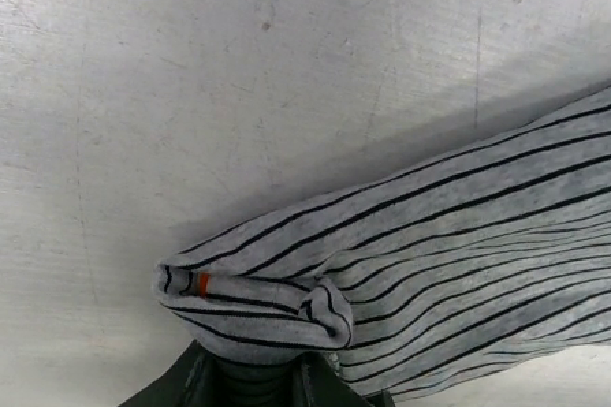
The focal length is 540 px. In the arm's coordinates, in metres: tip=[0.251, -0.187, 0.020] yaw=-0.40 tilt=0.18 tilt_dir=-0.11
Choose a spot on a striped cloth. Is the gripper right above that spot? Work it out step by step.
Striped cloth: at (565, 231)
Where the gripper would land: (255, 308)
Offset right in the image ≈ 0.082 m
Offset up in the image ≈ 0.026 m
Image right, in the arm's axes = (cos(yaw), sin(yaw)) = (cos(-0.40), sin(-0.40)) = (0.921, -0.389)
Image up, in the arm's axes = (-sin(yaw), cos(yaw)) = (0.389, 0.921)
Move = offset right × image right + offset up × image up = 0.082 × (0.921, -0.389) + 0.026 × (0.389, 0.921) = (0.086, -0.008) m
New position = tip + move = (0.251, -0.187) + (0.086, -0.008) = (0.337, -0.195) m
Distance to move = √(0.086² + (-0.008)²) = 0.086 m
Lined up (within 0.02 m)? 0.086 ≥ 0.02, so no
